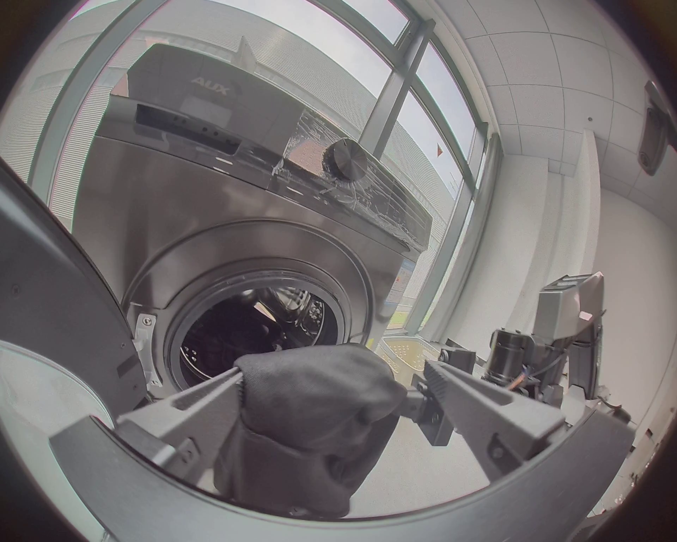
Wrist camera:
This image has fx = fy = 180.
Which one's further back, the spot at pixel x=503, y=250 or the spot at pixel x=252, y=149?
the spot at pixel x=503, y=250
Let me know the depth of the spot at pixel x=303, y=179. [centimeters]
around 19.7 cm
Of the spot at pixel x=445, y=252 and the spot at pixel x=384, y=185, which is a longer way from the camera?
the spot at pixel x=445, y=252
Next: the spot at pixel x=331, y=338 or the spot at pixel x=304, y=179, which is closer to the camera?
the spot at pixel x=304, y=179
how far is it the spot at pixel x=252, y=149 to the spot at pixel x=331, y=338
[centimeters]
around 34.6 cm
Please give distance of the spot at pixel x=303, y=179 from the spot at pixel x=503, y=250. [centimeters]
around 252.2 cm
